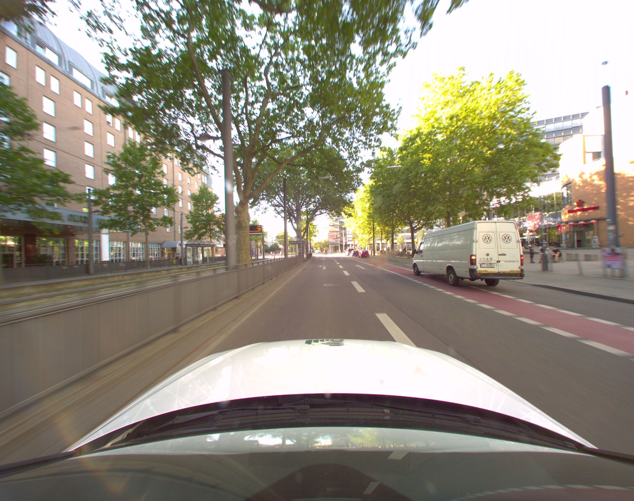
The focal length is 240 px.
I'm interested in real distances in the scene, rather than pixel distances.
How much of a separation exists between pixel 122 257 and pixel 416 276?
1607 inches

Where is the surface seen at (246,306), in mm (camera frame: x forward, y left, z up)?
(6239, 1979, -1488)

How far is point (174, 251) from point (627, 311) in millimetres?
55210

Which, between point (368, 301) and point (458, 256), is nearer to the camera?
point (368, 301)

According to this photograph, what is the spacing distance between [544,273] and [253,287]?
47.9 ft

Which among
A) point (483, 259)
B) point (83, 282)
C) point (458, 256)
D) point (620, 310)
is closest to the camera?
point (620, 310)

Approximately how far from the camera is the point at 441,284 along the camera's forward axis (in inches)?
410

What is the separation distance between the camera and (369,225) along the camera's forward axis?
195 feet

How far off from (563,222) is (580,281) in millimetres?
34672

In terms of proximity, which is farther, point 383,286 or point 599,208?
point 599,208

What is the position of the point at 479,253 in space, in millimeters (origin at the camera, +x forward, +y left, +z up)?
(8371, -5564, -166)

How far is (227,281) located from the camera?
6.02 metres

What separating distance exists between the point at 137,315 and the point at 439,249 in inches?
454

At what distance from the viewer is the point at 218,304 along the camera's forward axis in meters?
5.35

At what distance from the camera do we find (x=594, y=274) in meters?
11.0

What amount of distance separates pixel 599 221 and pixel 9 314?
47.4 meters

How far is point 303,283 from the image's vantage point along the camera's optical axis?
11172 millimetres

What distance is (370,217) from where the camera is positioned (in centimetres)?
4742

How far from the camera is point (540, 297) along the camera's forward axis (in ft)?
25.0

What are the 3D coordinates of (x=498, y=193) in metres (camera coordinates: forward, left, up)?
(22.47, -16.76, 5.17)

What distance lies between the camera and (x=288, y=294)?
813cm

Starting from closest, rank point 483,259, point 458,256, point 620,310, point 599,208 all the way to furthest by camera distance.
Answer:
point 620,310
point 483,259
point 458,256
point 599,208

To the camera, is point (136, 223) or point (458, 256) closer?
point (458, 256)
